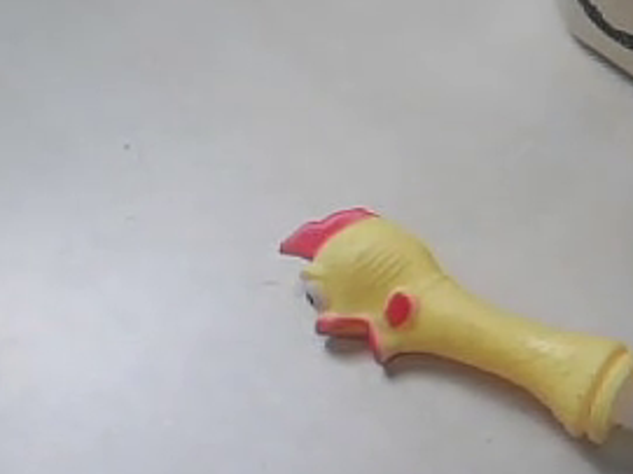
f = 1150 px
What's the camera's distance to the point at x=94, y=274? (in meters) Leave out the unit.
0.547

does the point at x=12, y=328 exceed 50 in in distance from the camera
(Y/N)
N

